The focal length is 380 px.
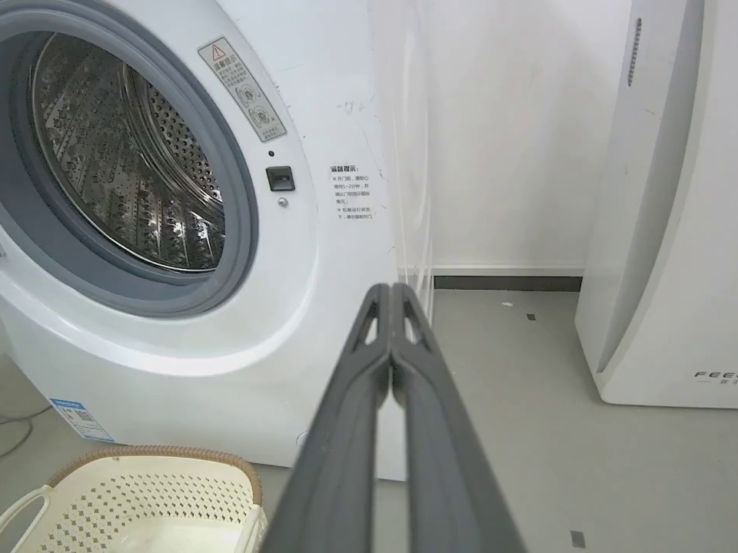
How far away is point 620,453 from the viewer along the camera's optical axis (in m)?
0.561

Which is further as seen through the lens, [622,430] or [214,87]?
[622,430]

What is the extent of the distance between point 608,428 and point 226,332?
0.608 meters

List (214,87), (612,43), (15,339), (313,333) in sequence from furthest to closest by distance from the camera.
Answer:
1. (612,43)
2. (15,339)
3. (313,333)
4. (214,87)

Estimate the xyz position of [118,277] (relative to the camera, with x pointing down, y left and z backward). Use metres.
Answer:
(0.001, 0.330, -0.506)

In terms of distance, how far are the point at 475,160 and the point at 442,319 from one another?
1.181ft

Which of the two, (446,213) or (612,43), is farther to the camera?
(446,213)

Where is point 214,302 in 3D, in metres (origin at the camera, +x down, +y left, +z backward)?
(0.030, 0.177, -0.441)

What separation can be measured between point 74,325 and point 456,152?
2.328ft

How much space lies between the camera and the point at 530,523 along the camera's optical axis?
50.2cm

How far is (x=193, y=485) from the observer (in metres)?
0.520

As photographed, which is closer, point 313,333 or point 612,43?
point 313,333

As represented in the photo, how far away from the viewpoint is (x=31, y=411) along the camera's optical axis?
0.806 m

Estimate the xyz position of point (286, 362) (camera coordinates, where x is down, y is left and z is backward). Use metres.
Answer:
(0.099, 0.096, -0.444)

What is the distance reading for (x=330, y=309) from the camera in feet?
1.257

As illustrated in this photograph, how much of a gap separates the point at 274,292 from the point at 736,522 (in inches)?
26.27

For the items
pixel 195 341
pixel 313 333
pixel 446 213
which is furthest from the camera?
pixel 446 213

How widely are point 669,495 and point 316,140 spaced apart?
656 mm

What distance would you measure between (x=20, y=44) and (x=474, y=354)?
800 mm

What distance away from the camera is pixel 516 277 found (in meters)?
0.901

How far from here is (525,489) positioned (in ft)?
1.778

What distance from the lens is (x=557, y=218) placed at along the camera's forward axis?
0.796 meters

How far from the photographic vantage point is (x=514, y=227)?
2.731ft
